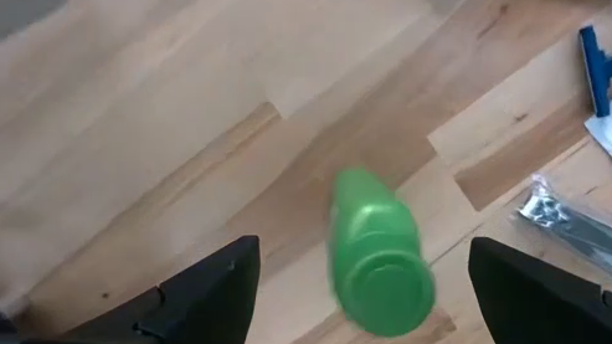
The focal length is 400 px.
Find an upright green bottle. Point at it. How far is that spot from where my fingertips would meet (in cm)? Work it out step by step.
Where the fingertips would meet: pixel (365, 259), depth ≈ 11.0 cm
Upright green bottle: pixel (379, 261), depth ≈ 9.1 cm
Ahead = object depth − fingertip depth = 9.1 − 11.0 = -1.9 cm
Right of the fingertips ≈ 0.1 cm
Down from the fingertips ≈ -0.3 cm
Straight-line distance = √(ahead² + right² + down²) = √((-1.9)² + 0.1² + (-0.3)²) = 1.9 cm
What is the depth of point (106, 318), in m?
0.063
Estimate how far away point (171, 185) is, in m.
0.184
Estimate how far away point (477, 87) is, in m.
0.179
